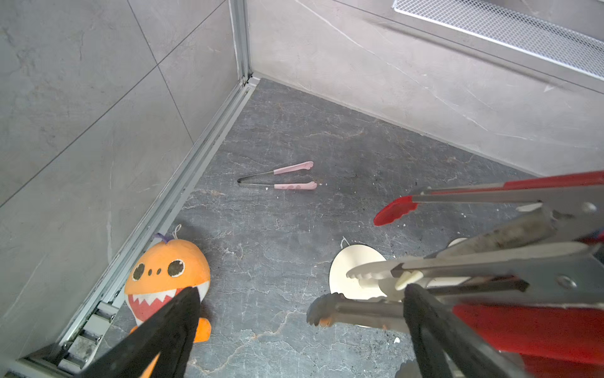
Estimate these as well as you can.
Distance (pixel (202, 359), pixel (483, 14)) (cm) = 75
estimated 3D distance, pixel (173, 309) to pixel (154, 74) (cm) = 44
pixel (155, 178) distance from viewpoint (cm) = 47
